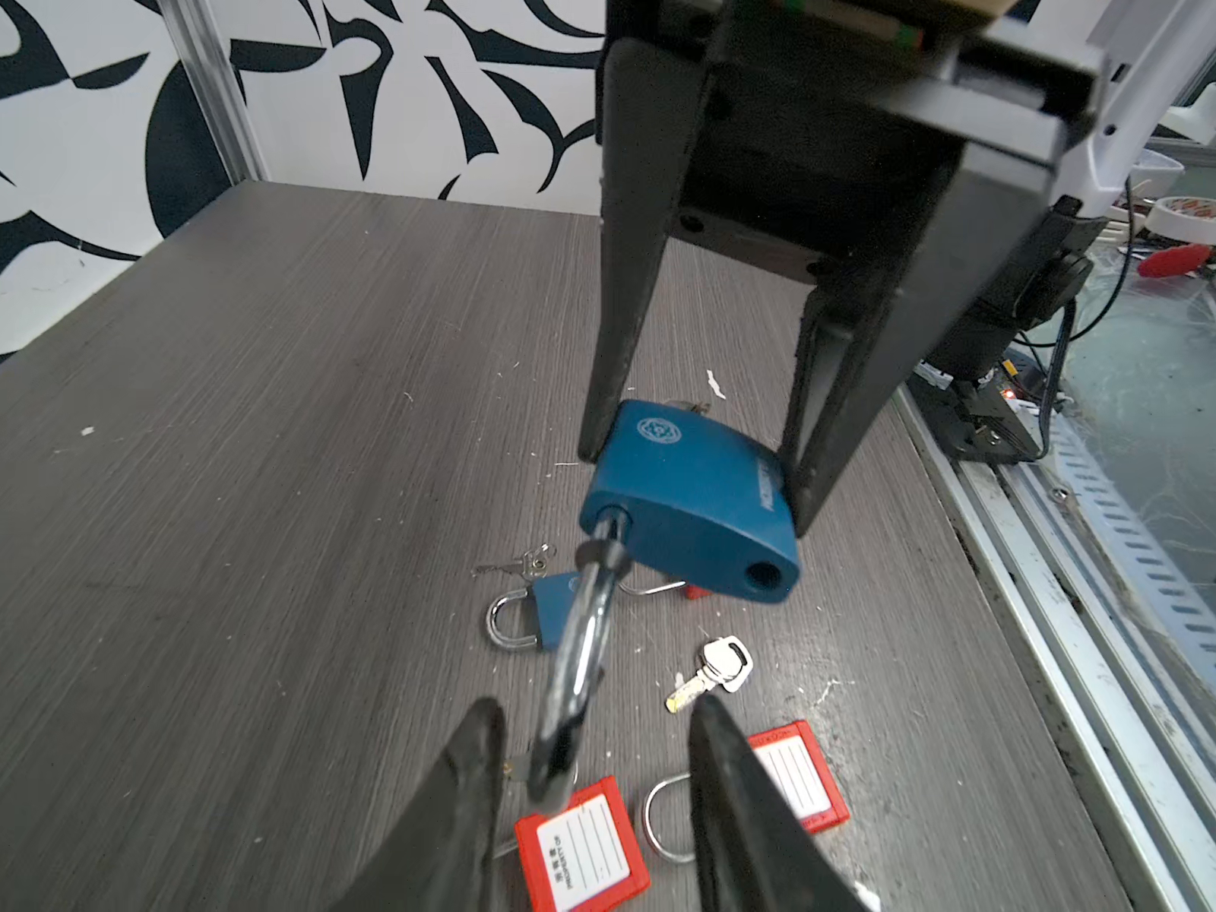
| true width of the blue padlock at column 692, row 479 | 0.042 meters |
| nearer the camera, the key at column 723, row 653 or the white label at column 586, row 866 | The white label |
